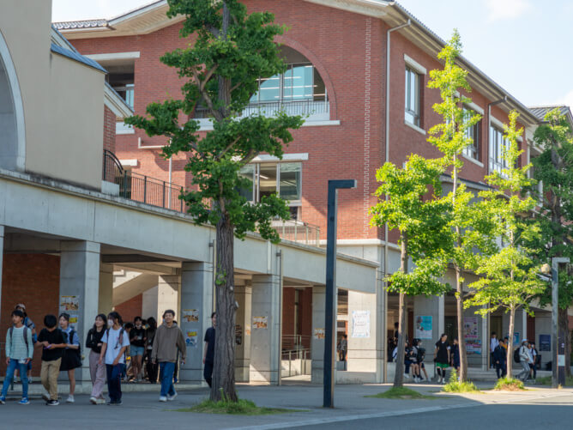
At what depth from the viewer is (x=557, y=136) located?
3529 centimetres

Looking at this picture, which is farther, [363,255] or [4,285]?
[363,255]

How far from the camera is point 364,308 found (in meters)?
33.4

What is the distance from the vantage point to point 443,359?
32.3 m

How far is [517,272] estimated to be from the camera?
101 feet

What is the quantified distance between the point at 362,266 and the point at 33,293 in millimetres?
12937

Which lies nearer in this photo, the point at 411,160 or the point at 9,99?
the point at 9,99

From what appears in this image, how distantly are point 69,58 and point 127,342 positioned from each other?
284 inches

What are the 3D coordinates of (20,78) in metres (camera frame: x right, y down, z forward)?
(-5.47, -2.80, 18.90)

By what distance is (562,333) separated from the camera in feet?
118

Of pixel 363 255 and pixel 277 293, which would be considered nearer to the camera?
pixel 277 293

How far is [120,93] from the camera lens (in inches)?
1486

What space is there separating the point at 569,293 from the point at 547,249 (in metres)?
2.17

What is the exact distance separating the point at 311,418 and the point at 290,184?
65.6 feet

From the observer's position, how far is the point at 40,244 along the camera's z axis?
69.4ft

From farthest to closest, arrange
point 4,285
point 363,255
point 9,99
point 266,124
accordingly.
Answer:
1. point 363,255
2. point 4,285
3. point 9,99
4. point 266,124

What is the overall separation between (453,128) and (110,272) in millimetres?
11019

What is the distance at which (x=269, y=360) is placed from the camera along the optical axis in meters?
27.1

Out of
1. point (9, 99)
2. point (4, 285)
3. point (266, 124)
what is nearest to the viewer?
point (266, 124)

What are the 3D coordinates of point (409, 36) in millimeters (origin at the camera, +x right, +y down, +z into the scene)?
(4728, -6854, 35469)

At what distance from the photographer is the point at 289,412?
16.1m

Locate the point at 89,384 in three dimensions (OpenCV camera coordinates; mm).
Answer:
(-4245, 3644, 19863)

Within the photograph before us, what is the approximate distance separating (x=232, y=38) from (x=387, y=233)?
18615mm
